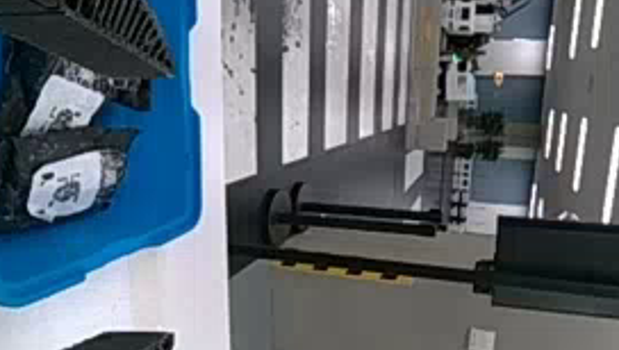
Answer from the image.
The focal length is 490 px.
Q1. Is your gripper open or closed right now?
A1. The gripper looks open, with its two dark fingers well apart at the edge of the view.

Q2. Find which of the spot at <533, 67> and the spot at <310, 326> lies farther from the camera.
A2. the spot at <533, 67>

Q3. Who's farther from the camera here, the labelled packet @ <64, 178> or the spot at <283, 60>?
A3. the spot at <283, 60>

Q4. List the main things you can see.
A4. Blue bin, dark packets with white labels, white surface, gripper fingers, black posts, dark panel, striped floor, ceiling lights

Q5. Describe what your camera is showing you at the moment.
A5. The view is turned on its side, with a blue bin holding dark packets with white labels next to a white surface. Beyond it is a large indoor space with a striped floor, black stands or posts, and rows of bright ceiling lights. Dark ridged gripper fingers show at the edge of the picture.

